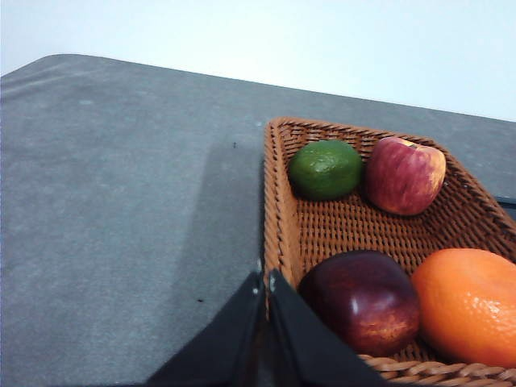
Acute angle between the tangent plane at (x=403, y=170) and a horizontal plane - 66 deg
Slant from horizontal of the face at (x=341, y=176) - 73 deg
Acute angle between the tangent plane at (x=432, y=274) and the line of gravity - 44 deg
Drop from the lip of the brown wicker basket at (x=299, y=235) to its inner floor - 0.05 metres
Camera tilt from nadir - 57 deg
